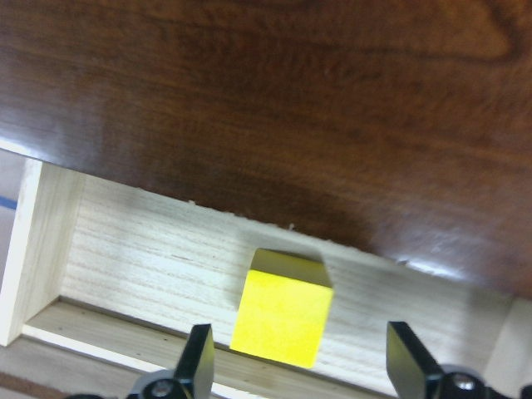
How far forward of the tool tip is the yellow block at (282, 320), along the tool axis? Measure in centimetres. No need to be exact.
roughly 6 centimetres
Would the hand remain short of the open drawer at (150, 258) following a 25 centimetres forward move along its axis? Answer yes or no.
no
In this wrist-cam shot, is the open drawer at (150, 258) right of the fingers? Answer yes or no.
no
